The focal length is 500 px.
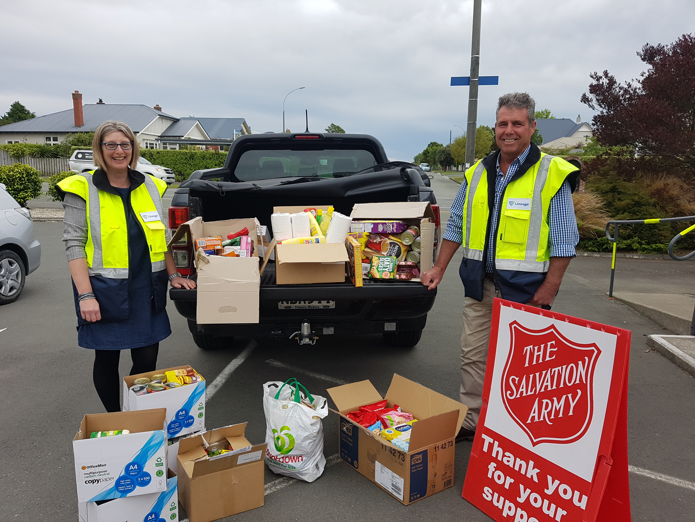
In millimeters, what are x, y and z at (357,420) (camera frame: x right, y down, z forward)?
(66, 1008, 3154)

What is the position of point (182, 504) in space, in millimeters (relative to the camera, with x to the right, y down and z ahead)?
(-900, 1323, 2713)

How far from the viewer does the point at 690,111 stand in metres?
11.3

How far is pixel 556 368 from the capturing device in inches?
97.0

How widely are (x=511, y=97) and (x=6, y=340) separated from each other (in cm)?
556

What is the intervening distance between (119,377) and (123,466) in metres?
1.33

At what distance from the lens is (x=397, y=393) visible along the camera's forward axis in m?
3.44

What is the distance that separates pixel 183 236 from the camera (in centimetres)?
357

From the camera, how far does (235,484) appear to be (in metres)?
2.64

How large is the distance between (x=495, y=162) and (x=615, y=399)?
5.18 ft

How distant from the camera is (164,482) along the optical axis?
2.39 metres

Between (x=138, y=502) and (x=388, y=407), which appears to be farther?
(x=388, y=407)

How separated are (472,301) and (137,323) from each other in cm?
213

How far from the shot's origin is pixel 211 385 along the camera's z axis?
13.9 ft

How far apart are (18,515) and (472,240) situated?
296 centimetres

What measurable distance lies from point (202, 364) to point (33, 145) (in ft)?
141

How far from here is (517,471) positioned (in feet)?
8.48

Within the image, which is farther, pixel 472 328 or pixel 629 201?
pixel 629 201

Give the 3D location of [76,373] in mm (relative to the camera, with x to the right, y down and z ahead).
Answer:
(-2457, 1025, 4523)

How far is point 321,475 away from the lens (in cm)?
302

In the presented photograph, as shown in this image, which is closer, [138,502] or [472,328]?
[138,502]

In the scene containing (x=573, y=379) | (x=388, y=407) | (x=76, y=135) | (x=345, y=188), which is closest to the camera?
(x=573, y=379)

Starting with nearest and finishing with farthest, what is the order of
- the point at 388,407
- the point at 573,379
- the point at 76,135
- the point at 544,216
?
the point at 573,379, the point at 544,216, the point at 388,407, the point at 76,135
